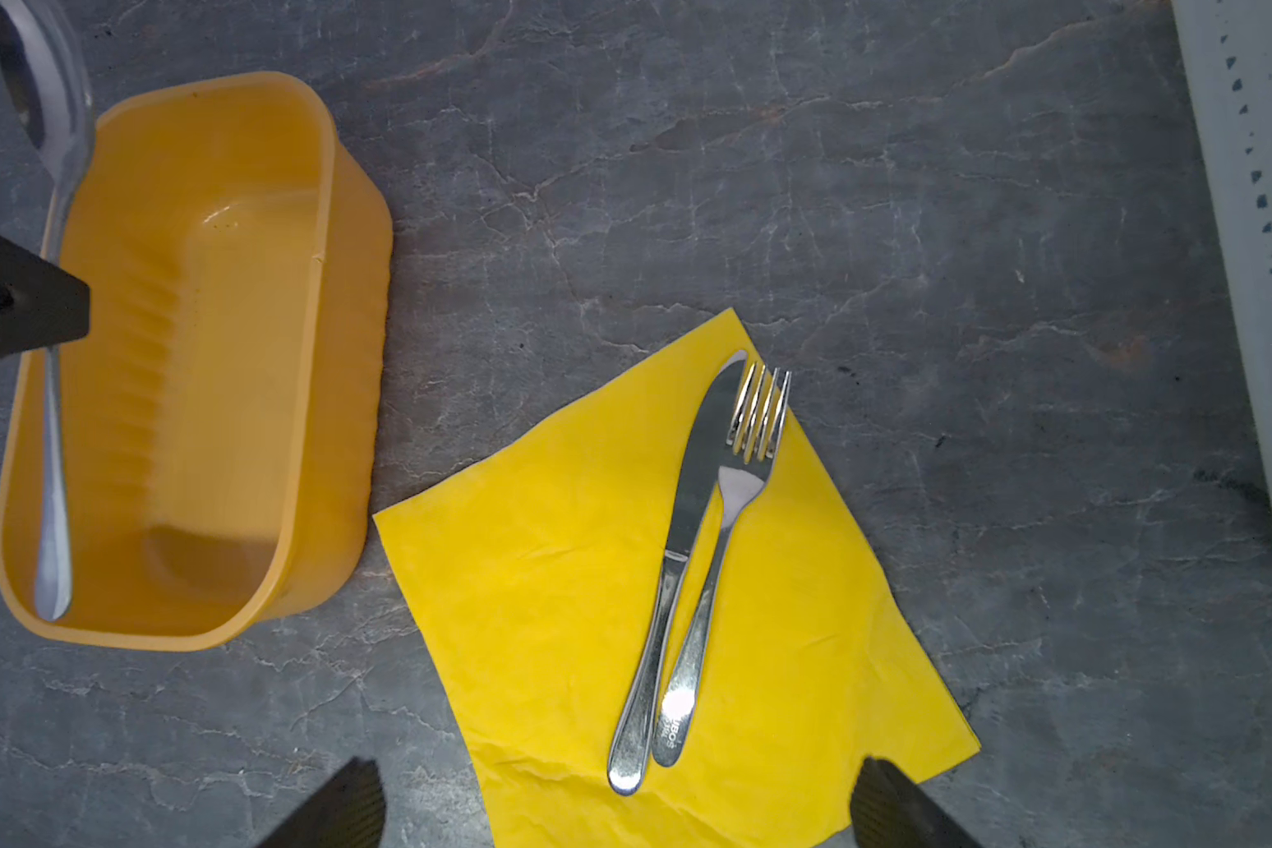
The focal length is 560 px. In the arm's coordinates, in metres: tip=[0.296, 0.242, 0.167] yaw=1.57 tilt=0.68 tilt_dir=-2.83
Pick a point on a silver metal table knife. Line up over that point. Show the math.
Silver metal table knife: at (698, 461)
Where the gripper would land: (690, 663)
Gap right in the picture ≈ 0.005 m
Gap up in the picture ≈ 0.083 m
Picture right, in the arm's axes = (cos(yaw), sin(yaw)) = (cos(1.57), sin(1.57)) = (0.001, 1.000)
Picture up, in the arm's axes = (-sin(yaw), cos(yaw)) = (-1.000, 0.001)
Move = gap right · picture right + gap up · picture up = 0.005 · (0.001, 1.000) + 0.083 · (-1.000, 0.001) = (-0.083, 0.005) m
Target = tip + move = (0.296, 0.242) + (-0.083, 0.005) = (0.213, 0.247) m
Distance to move = √((-0.083)² + 0.005²) = 0.083 m
Already lined up (within 0.02 m)? 0.083 ≥ 0.02, so no
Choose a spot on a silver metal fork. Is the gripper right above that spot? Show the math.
Silver metal fork: at (758, 417)
Where the gripper would land: (690, 663)
Gap right in the picture ≈ 0.032 m
Gap up in the picture ≈ 0.100 m
Picture right, in the arm's axes = (cos(yaw), sin(yaw)) = (cos(1.57), sin(1.57)) = (0.001, 1.000)
Picture up, in the arm's axes = (-sin(yaw), cos(yaw)) = (-1.000, 0.001)
Move = gap right · picture right + gap up · picture up = 0.032 · (0.001, 1.000) + 0.100 · (-1.000, 0.001) = (-0.100, 0.032) m
Target = tip + move = (0.296, 0.242) + (-0.100, 0.032) = (0.196, 0.274) m
Distance to move = √((-0.100)² + 0.032²) = 0.105 m
Lined up (within 0.02 m)? 0.105 ≥ 0.02, so no
